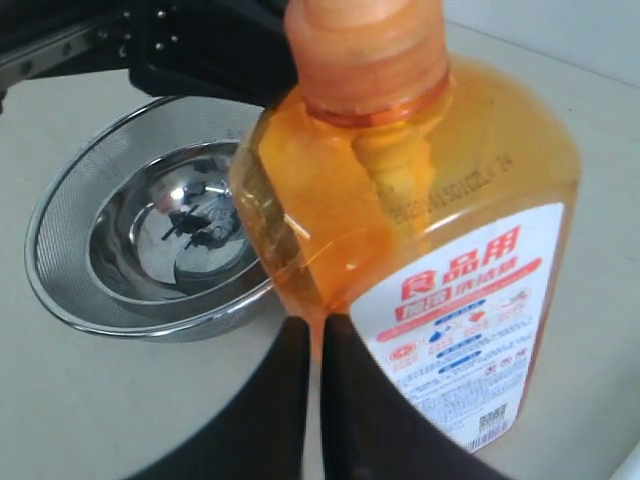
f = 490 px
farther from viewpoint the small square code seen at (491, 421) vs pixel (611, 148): Pixel (611, 148)
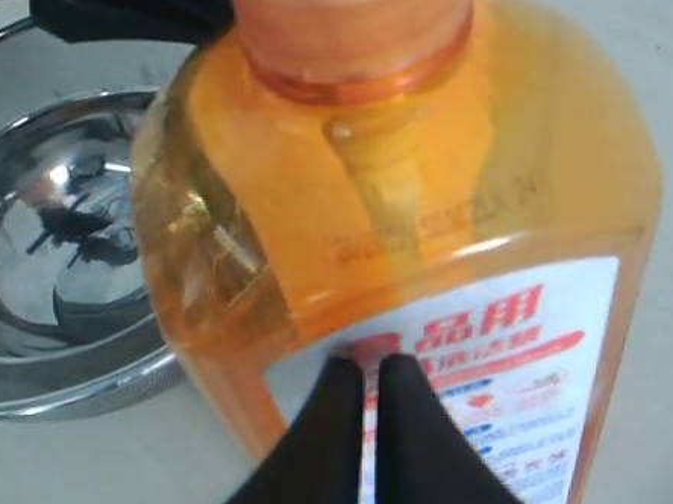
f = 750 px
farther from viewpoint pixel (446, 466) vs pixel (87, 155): Pixel (87, 155)
